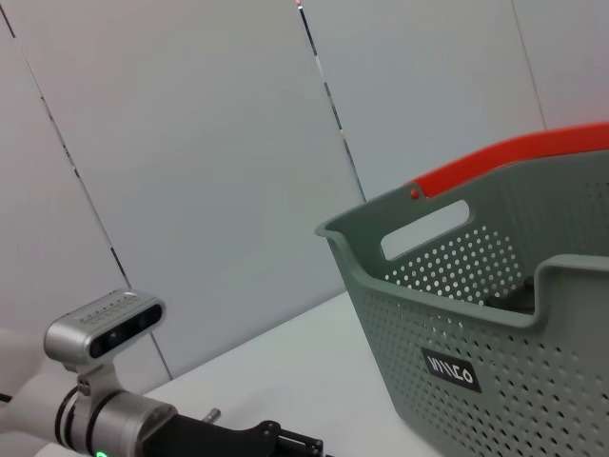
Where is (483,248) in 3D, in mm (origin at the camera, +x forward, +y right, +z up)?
(604, 181, -19)

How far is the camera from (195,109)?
83.9 centimetres

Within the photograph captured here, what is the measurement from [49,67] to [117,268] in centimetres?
28.6

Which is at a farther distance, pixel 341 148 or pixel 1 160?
pixel 341 148

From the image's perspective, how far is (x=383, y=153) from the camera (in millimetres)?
862

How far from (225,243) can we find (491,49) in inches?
18.07

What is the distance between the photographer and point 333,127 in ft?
2.969

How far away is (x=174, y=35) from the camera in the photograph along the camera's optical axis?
82.2cm

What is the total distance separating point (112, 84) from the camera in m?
0.803

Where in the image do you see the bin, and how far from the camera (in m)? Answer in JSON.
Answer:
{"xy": [476, 315], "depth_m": 0.326}

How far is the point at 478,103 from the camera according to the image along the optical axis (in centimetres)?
66.9

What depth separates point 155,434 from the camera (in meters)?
0.423

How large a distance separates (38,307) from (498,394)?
0.663 m

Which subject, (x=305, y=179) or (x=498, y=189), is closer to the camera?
(x=498, y=189)

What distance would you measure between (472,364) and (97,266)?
60.9cm

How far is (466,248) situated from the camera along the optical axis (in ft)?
1.963

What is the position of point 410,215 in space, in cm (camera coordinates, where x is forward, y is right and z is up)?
(57.3, 10.0, 1.4)
